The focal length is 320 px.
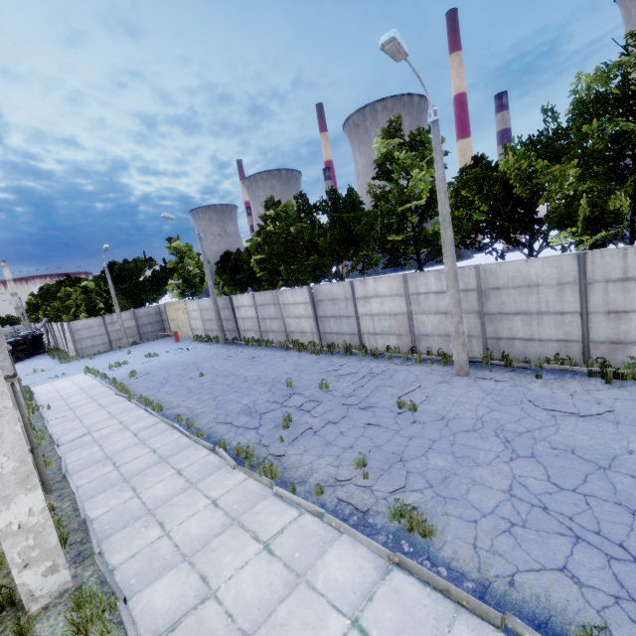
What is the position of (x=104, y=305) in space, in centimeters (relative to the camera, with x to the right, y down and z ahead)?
(-2254, -131, 3362)

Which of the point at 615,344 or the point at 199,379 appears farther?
the point at 199,379

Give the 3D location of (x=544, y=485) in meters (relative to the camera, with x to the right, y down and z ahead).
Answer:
(4.19, 3.10, 5.89)

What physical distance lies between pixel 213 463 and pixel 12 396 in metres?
7.16

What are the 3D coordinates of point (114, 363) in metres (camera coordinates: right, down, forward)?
(-15.22, 3.39, 23.81)

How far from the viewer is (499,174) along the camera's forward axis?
12898 millimetres

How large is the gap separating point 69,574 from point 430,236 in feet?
58.1

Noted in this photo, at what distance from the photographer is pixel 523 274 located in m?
10.8

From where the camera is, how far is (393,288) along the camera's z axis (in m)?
14.6

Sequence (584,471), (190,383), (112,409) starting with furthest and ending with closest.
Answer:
(190,383), (112,409), (584,471)

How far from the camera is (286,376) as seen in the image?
14.8m

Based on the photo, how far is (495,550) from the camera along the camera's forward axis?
4832mm

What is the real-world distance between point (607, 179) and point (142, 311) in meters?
38.7

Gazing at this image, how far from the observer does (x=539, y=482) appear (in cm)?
598

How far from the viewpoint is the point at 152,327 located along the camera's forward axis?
36.2 metres

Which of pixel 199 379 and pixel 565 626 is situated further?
pixel 199 379

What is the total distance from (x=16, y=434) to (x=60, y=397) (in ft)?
54.4

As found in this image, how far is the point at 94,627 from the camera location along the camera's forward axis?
15.5 feet

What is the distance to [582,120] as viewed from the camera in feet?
40.0

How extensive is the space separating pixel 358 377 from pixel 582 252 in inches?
329

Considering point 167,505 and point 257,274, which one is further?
point 257,274

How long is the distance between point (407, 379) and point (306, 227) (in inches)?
1118

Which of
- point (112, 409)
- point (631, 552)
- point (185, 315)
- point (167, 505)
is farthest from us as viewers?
point (185, 315)
